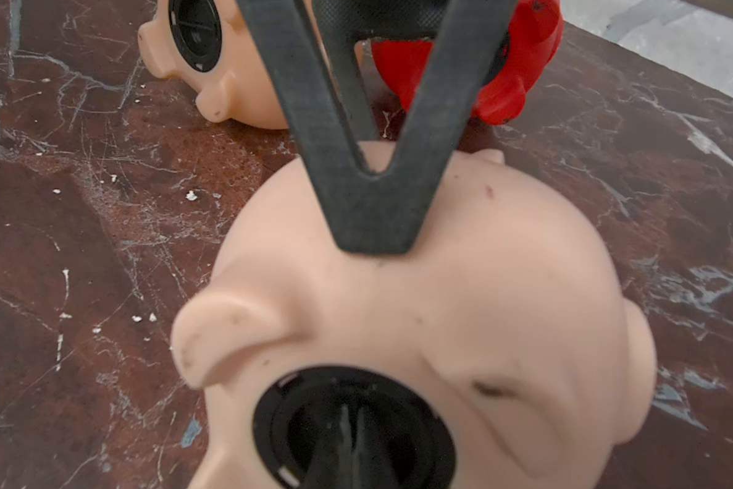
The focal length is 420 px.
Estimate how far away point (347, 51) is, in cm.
16.5
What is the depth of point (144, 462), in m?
0.139
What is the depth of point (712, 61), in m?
0.397
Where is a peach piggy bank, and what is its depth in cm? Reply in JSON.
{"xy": [498, 323], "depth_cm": 7.9}
